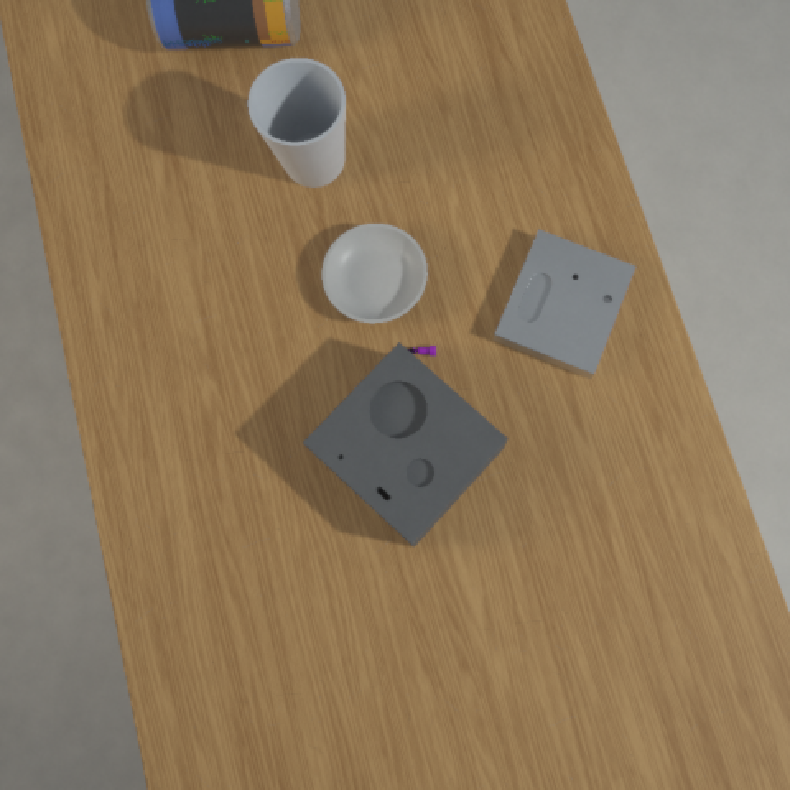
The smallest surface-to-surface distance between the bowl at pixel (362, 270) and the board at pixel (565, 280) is 7 cm.
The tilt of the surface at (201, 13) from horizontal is 45 deg.
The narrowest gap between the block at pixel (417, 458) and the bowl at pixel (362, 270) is 3 cm.
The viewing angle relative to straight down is 13 deg.
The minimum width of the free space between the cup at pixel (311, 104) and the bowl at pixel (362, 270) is 5 cm.
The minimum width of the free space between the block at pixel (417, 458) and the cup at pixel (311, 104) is 17 cm.
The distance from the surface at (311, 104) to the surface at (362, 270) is 15 cm.
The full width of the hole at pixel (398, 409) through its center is 5 cm.
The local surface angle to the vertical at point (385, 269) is 90 deg.
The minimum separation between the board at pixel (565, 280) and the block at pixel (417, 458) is 6 cm.
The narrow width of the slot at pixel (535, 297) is 2 cm.
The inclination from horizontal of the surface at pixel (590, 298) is 0 deg.
